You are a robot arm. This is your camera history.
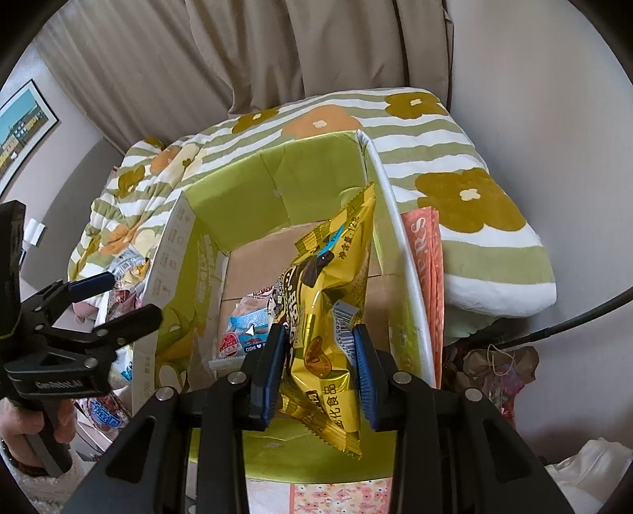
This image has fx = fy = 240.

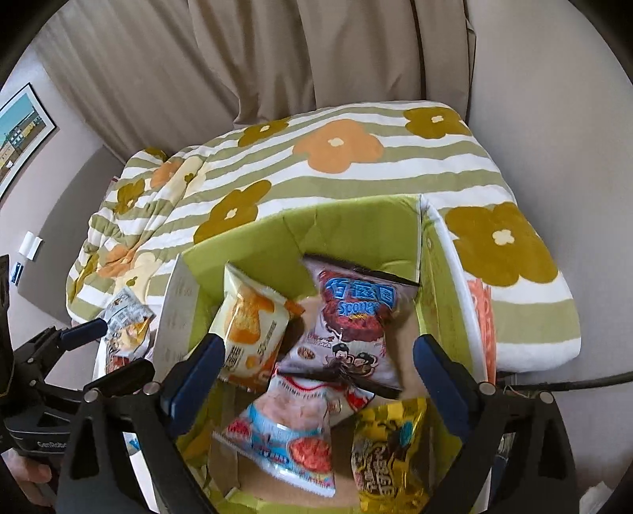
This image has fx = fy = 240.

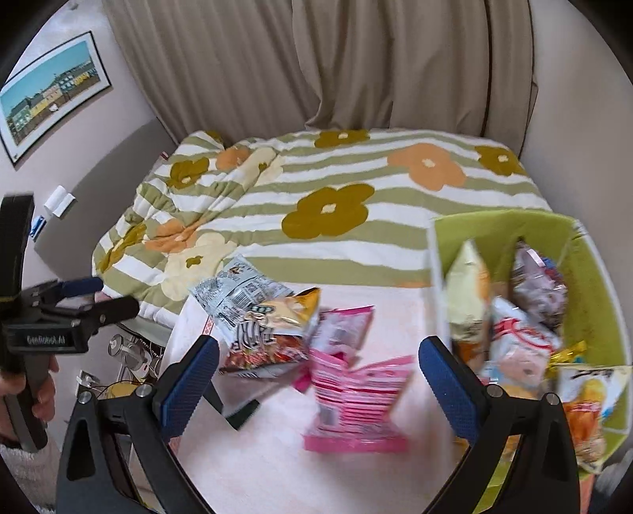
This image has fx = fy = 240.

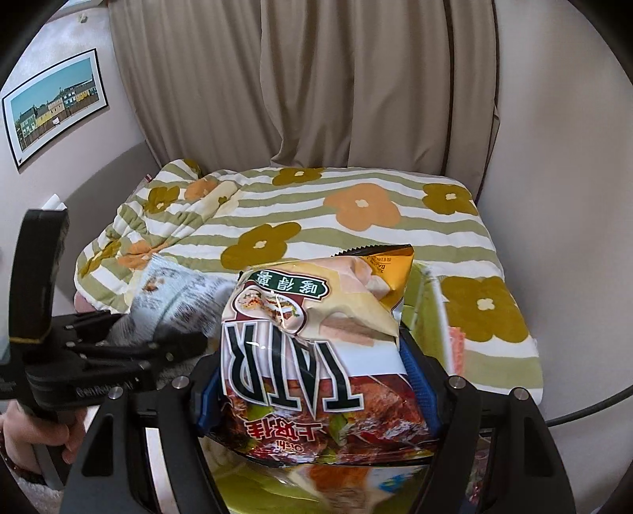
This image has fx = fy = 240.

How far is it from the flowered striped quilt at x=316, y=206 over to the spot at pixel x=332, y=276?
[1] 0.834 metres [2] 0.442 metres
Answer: 1
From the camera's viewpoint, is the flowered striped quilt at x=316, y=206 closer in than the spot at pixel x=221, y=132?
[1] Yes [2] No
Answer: 1
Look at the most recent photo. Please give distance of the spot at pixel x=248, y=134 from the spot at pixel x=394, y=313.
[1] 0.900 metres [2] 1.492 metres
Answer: 2
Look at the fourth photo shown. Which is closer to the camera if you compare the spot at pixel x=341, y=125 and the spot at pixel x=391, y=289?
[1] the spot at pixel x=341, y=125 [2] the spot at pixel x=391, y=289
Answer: 2
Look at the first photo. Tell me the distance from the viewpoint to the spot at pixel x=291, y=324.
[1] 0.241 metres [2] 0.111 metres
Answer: 2
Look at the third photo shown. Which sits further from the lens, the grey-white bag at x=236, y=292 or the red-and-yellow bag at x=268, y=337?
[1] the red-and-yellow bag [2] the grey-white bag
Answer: 2
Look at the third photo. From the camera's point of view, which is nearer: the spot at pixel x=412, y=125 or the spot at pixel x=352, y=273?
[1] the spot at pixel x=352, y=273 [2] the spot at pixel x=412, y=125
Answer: 1
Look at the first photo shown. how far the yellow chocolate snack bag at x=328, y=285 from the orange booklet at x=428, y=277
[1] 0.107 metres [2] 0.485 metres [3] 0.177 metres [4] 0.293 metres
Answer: 3
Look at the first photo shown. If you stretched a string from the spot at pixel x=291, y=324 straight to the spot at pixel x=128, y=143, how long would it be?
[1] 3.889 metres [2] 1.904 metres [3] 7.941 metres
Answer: 2
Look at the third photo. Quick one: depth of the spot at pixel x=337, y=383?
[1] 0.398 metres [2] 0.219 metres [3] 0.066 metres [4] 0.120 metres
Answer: 2
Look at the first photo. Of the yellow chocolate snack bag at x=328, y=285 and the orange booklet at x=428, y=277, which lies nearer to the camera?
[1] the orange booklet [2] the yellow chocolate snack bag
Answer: 2
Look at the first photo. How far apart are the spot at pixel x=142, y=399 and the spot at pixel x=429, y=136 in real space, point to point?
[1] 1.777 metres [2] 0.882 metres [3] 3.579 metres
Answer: 2
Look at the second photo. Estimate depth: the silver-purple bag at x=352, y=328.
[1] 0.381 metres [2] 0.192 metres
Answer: 2
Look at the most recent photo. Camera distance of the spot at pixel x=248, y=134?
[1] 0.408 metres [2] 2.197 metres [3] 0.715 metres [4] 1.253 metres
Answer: 4
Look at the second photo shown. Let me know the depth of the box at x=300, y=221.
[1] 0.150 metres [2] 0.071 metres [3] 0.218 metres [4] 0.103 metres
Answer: 3
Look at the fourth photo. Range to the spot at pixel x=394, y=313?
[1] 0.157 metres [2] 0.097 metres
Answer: 2
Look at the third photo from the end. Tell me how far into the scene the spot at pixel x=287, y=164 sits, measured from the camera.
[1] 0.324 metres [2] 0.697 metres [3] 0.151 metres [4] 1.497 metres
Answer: 2
